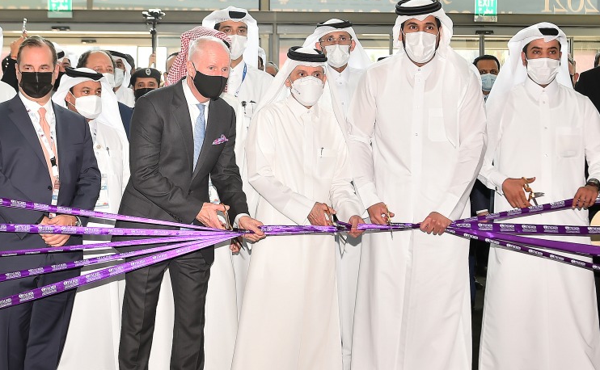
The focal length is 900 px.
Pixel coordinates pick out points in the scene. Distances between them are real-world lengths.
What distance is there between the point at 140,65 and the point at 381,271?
7.64m

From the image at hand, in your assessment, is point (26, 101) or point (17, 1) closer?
point (26, 101)

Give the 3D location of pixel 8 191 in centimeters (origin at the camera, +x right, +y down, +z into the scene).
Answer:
(-136, 3, 422)

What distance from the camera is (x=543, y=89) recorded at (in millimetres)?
4591

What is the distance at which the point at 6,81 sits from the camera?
5.32 m

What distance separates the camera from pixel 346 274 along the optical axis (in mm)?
5550

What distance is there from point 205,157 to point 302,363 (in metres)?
1.11

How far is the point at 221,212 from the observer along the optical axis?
417 cm

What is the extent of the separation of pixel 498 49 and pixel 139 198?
8.41 meters

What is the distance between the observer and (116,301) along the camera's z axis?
16.7 ft

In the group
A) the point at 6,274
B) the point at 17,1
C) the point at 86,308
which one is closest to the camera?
the point at 6,274

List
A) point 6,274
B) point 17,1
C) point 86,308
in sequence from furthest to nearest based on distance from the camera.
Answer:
1. point 17,1
2. point 86,308
3. point 6,274

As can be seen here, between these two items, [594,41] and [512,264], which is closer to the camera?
[512,264]

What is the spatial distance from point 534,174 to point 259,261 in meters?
1.48

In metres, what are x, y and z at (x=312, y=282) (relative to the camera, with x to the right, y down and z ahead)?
(0.06, 0.47, 4.34)

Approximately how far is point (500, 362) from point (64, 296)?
2.22 meters

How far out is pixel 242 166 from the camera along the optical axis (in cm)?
513

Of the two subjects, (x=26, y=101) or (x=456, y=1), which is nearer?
(x=26, y=101)

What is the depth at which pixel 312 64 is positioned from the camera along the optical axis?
4.38 m

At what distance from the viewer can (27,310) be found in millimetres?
4280

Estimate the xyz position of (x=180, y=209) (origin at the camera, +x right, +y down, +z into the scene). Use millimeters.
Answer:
(-549, 114, 4143)

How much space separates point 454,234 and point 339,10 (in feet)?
25.6

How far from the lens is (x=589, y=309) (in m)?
4.46
